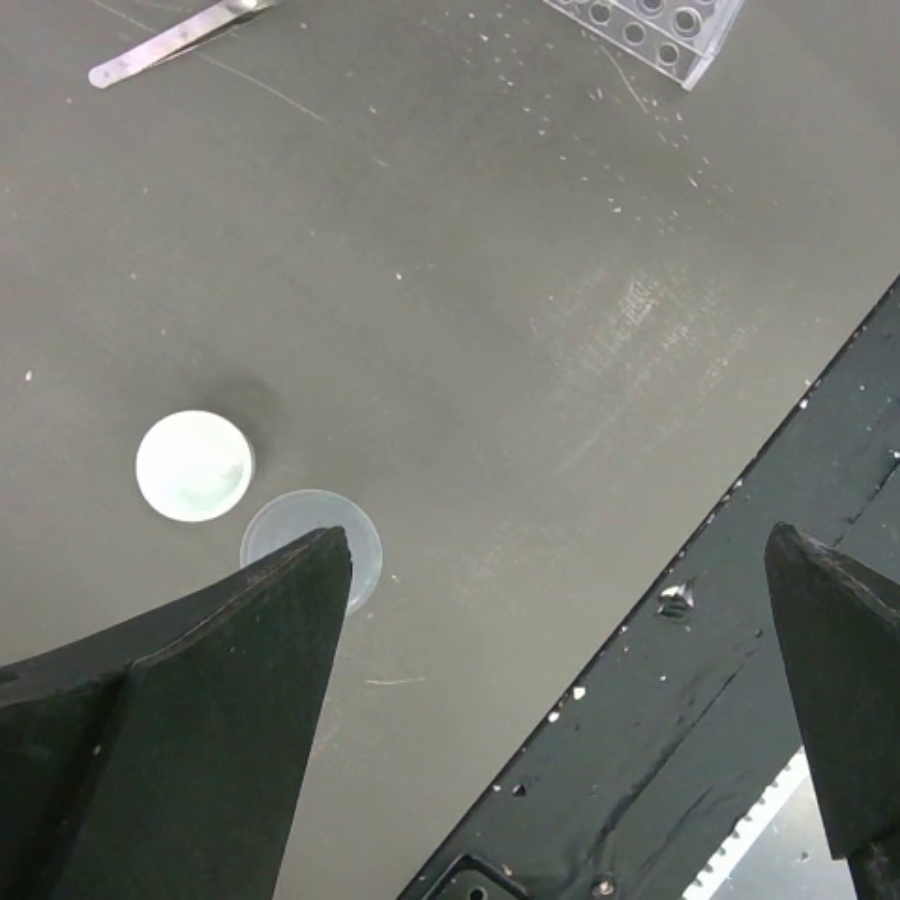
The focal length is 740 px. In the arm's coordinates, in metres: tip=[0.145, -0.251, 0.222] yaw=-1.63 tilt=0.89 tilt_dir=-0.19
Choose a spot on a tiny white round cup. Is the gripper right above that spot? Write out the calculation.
Tiny white round cup: at (195, 464)
Spot straight below the gripper: (492, 496)
Gap right in the image ≈ -0.126 m
Gap up in the image ≈ 0.017 m
Image right, in the arm's axes = (cos(yaw), sin(yaw)) = (cos(-1.63), sin(-1.63)) = (-0.059, -0.998)
Image up, in the arm's axes = (-sin(yaw), cos(yaw)) = (0.998, -0.059)
Move = gap right · image right + gap up · image up = -0.126 · (-0.059, -0.998) + 0.017 · (0.998, -0.059) = (0.024, 0.125) m
Target = tip + move = (0.145, -0.251) + (0.024, 0.125) = (0.169, -0.126) m
Length of the move = √(0.024² + 0.125²) = 0.127 m
Lined up (within 0.02 m)? 0.127 ≥ 0.02, so no
